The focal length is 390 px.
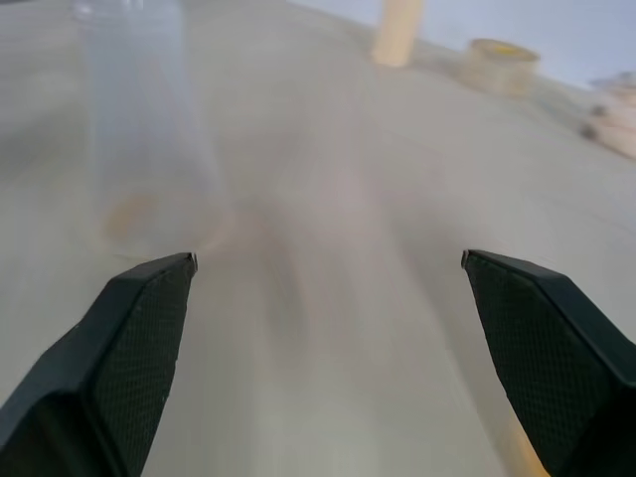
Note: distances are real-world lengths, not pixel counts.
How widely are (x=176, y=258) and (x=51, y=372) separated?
0.040 meters

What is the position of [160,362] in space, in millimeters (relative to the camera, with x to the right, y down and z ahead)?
(-30, 24, 77)

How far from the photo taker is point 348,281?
0.225 m

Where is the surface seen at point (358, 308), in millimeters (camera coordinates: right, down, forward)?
(24, 37, 210)

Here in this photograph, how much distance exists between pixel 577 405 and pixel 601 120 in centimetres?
51.1

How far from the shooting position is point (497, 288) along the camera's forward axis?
85 millimetres

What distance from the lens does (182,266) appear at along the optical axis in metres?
0.093

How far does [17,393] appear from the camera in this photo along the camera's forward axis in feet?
0.179

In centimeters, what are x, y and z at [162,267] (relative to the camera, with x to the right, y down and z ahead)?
(-3.1, 0.6, 8.2)

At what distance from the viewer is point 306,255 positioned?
0.240m

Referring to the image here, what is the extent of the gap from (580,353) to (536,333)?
0.034 feet

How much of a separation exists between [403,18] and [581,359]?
0.580m

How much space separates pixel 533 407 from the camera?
7.2 centimetres

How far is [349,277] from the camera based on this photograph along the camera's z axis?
22.8cm

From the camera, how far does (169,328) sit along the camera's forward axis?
8.2 centimetres

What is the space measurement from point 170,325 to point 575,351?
7.5cm

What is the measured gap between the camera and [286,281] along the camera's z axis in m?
0.222
